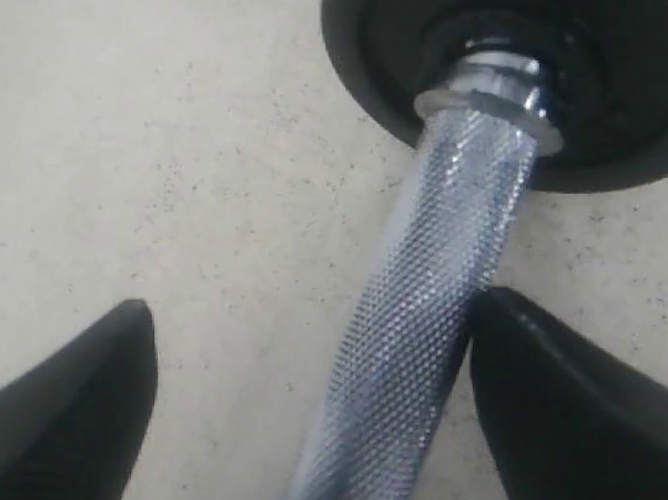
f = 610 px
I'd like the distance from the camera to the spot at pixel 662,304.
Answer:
17 centimeters
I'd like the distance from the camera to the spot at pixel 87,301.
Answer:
21 centimeters
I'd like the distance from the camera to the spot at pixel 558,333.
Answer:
10 centimeters
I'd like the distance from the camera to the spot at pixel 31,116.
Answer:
23 centimeters
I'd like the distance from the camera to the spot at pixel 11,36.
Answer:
24 centimeters
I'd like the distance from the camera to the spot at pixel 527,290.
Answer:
17 centimeters
